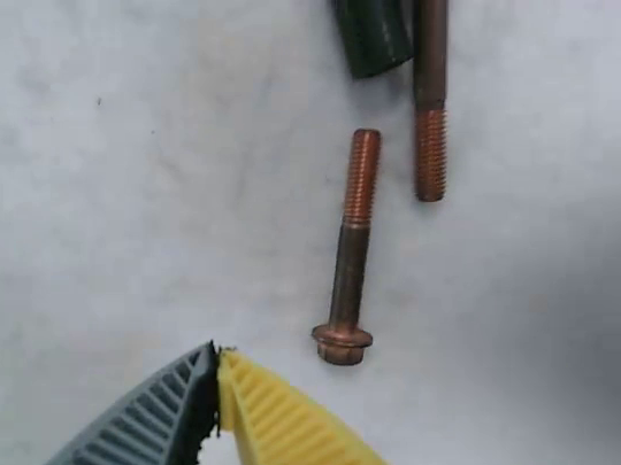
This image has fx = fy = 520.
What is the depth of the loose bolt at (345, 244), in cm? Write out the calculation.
True size ≈ 7.4 cm
Edge pixels: (340, 364), (351, 142)
Size in the image = √((351 − 340)² + (364 − 142)²) = 222 px
Depth = focal length × true size / size in the image = 520 × 7.4 / 222 = 17.3 cm
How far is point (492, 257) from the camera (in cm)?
17.3
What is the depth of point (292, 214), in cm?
17.8
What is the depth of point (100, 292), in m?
0.193
